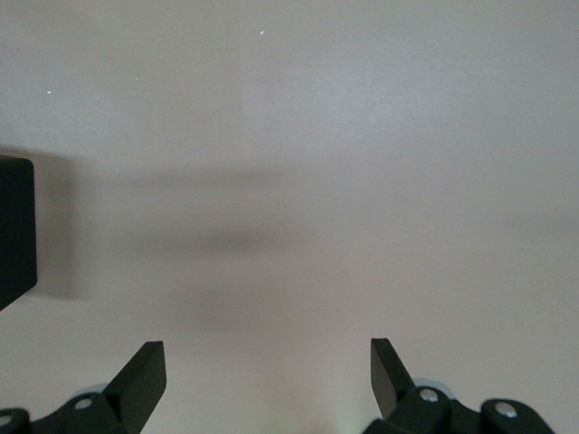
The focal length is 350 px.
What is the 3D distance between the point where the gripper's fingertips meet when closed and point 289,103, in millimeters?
426

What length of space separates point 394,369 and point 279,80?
0.472 m

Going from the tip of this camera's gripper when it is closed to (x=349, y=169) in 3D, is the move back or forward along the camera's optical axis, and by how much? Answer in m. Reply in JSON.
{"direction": "forward", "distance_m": 0.379}

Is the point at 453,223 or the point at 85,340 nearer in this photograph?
the point at 453,223

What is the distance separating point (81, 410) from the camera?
0.100 m

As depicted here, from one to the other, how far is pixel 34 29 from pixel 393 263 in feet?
2.135

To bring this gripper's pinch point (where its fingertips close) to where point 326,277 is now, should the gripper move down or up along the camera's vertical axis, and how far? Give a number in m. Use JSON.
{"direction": "down", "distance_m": 0.039}

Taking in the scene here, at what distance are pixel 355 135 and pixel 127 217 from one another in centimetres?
39.0

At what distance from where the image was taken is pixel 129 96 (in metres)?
0.526

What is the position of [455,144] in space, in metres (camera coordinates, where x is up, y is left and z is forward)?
(0.113, -0.248, 0.528)

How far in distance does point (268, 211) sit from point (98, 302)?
346 mm

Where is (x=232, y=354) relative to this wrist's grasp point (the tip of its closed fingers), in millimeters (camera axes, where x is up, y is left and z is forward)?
(-186, 95, 464)

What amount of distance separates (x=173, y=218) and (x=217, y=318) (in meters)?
0.191

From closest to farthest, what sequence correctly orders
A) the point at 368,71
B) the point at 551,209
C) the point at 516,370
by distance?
1. the point at 368,71
2. the point at 551,209
3. the point at 516,370

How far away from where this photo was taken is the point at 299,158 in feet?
1.775

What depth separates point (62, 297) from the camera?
61.1 centimetres

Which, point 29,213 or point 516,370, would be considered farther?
point 516,370

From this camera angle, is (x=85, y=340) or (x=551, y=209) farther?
(x=85, y=340)

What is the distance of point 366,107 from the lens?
1.703 feet

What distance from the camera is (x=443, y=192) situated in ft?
1.792

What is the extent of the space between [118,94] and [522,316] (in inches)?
29.50

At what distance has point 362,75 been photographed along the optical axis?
0.509 meters

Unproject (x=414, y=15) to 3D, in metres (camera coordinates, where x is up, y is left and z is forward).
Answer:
(0.285, -0.173, 0.487)

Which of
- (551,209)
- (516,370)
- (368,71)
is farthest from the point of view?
(516,370)

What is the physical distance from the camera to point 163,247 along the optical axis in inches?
22.95

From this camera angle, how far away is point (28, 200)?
1.796 feet

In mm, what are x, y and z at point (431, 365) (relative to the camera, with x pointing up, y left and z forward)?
(-264, -251, 621)
